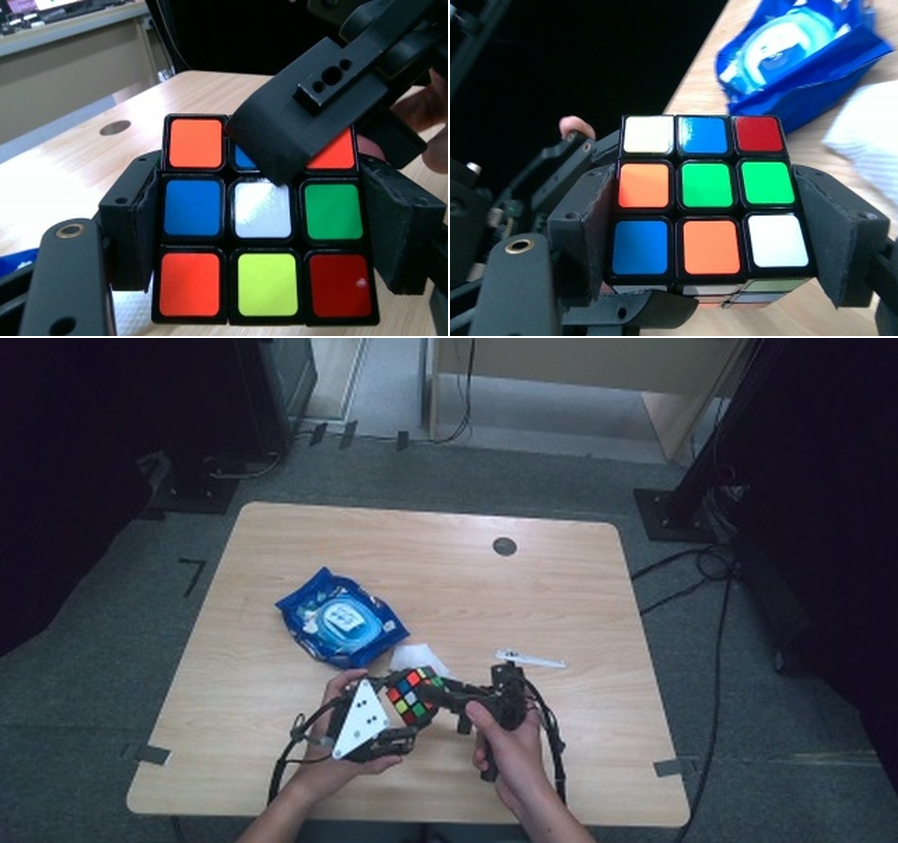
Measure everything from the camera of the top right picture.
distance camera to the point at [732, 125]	10.0 centimetres
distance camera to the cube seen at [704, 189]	8.8 centimetres
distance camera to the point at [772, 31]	28.4 centimetres
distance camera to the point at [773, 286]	8.2 centimetres
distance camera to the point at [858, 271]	6.6 centimetres
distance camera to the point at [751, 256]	7.8 centimetres
